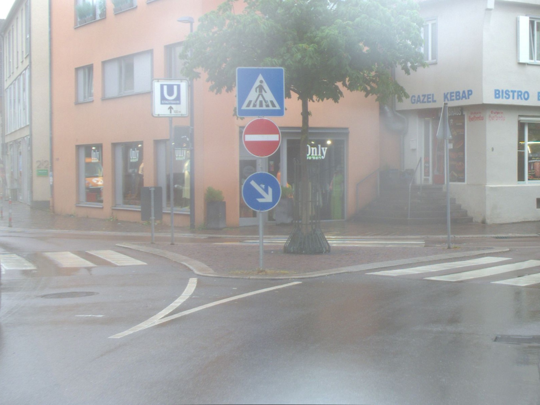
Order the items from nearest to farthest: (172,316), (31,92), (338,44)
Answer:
(172,316), (338,44), (31,92)

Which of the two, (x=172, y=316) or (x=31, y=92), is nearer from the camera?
(x=172, y=316)

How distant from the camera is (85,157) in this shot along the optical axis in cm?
4370

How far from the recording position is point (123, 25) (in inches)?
1562

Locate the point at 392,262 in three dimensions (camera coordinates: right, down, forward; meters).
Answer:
(2.11, 1.02, 19.94)

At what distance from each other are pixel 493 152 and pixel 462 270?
14.8 m

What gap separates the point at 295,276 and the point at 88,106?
27.5 metres

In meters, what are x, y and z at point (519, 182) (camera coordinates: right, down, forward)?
(7.29, -0.58, 33.84)

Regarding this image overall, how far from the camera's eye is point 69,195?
45.5 meters

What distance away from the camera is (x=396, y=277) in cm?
1736

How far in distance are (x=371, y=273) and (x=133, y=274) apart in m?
3.71

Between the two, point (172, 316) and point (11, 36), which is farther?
point (11, 36)

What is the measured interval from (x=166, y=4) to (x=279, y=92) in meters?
19.7

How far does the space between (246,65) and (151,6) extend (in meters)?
16.9

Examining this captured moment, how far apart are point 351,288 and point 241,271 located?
2.23 m

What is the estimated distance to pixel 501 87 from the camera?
32.9 m

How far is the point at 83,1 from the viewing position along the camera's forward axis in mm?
43568

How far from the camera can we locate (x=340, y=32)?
20.2 metres

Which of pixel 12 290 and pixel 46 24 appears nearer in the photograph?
pixel 12 290

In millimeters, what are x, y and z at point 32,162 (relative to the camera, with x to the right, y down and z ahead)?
(-11550, -1917, 56129)

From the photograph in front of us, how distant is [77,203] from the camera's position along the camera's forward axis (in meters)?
44.6

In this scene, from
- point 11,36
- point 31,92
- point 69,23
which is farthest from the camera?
point 11,36

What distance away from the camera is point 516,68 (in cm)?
3328
